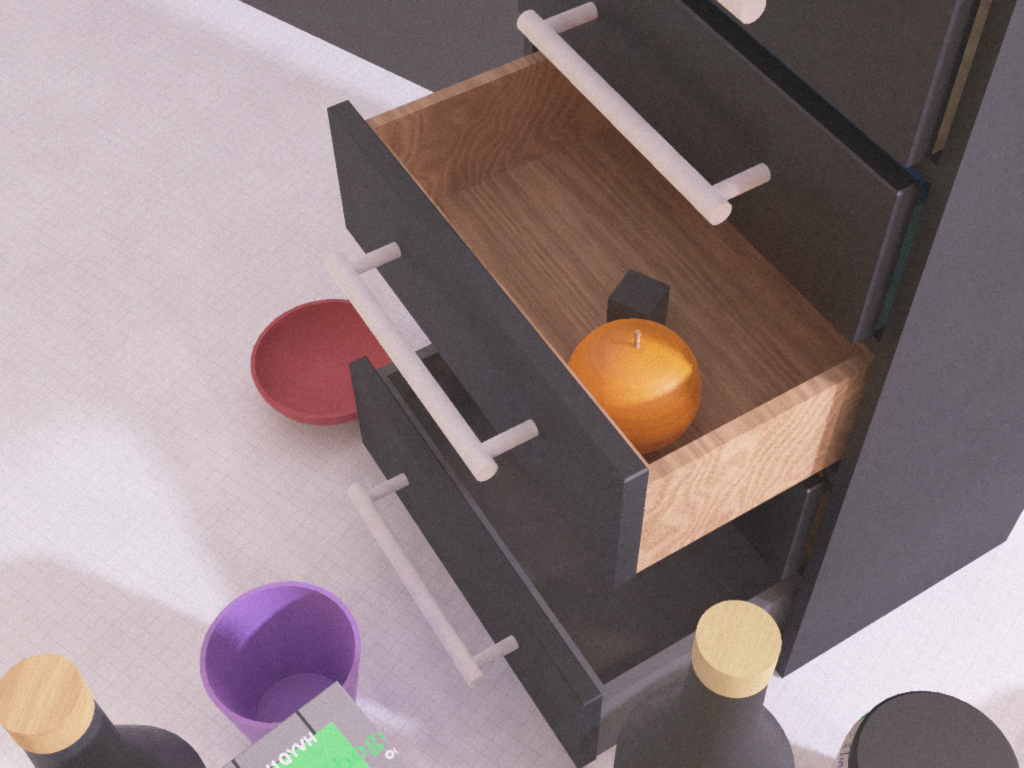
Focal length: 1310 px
Prompt: Measured from the camera, is the block near <639, 299> farther than the bowl near <314, 361>? Answer in JSON.
Response: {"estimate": false}

Prompt: Estimate the camera's range to the cup near <278, 653>. Answer in cm. Answer in JSON.
Response: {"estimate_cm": 76}

Prompt: Tell me the distance between the bowl near <314, 361> and the block near <639, 299>. Answer in cm. Answer in JSON.
Response: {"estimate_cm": 34}

Prompt: Going by depth from the camera, is the point at <913, 603> the nearer one relative to the point at <725, 273>? Answer in JSON.
Response: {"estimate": false}

